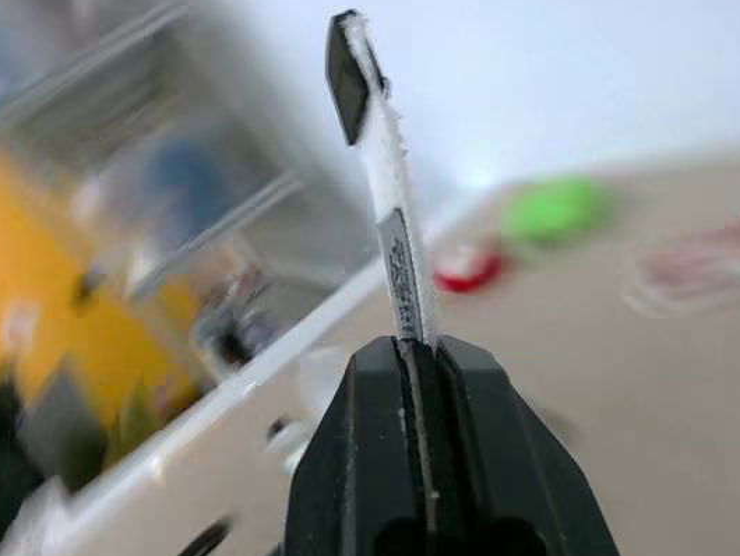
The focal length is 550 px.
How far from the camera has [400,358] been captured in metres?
0.082

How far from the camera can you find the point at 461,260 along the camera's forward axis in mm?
602

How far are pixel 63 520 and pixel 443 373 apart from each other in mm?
875

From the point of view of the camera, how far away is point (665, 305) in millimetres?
382

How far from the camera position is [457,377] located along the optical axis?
7.3cm

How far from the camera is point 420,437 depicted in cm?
6.8

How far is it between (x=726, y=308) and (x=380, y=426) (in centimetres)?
35.9

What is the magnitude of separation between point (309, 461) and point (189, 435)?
756 millimetres

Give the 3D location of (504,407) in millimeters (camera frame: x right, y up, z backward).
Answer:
(17, -16, -68)

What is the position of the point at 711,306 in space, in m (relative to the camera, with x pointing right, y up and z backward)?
(0.223, -0.019, -0.355)

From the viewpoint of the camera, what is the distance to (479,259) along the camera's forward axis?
58.4 cm

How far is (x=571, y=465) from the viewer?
64 millimetres

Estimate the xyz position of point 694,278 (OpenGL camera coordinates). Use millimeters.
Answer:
(230, -1, -385)

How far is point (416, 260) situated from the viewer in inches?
3.41

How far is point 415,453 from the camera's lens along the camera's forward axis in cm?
6.5
